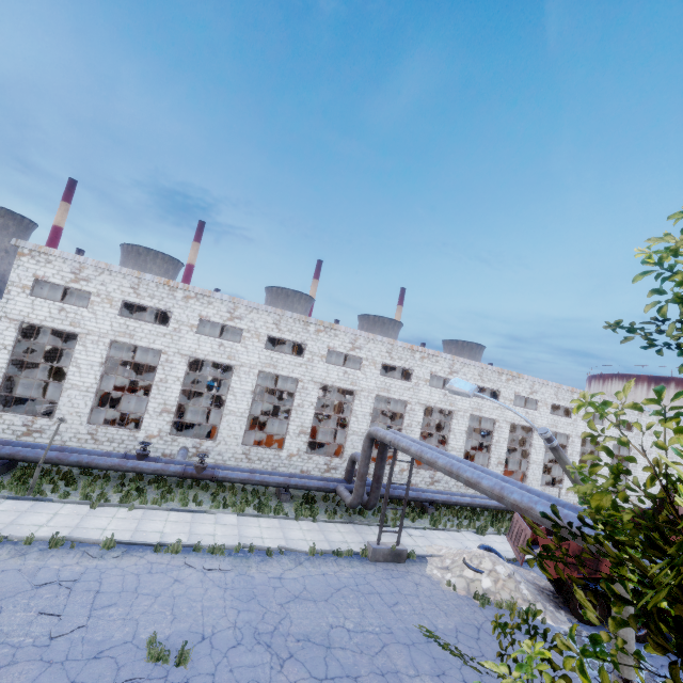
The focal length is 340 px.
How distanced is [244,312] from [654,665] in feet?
80.8

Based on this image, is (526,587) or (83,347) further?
(83,347)

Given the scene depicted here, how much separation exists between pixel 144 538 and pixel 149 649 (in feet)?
18.5

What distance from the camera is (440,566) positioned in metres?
15.5

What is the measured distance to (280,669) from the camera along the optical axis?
334 inches

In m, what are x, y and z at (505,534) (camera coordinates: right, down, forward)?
(10.37, 12.19, 21.61)

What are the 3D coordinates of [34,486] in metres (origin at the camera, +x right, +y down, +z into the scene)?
(-12.83, 6.05, 14.28)

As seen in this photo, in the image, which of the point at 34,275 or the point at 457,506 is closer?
the point at 34,275

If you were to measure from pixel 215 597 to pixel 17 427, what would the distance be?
1678cm

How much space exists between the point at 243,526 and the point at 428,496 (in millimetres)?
12367

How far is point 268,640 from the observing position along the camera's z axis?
30.5 ft

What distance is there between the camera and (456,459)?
42.5 ft

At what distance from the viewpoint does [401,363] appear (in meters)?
27.1

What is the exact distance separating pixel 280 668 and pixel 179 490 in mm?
11144

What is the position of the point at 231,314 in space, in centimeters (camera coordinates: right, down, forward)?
(-745, -184, 2303)

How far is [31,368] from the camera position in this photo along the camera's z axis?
23250 mm

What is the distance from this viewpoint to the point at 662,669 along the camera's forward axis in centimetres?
1137

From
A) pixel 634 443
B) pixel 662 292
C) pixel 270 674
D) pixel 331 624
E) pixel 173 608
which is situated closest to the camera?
pixel 662 292

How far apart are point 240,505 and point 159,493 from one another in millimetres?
4125

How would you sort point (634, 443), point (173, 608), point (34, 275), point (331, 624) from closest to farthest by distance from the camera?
point (173, 608) → point (331, 624) → point (34, 275) → point (634, 443)

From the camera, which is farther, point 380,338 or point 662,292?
point 380,338

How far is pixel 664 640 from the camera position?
196 cm

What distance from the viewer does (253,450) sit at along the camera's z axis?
23.1 m
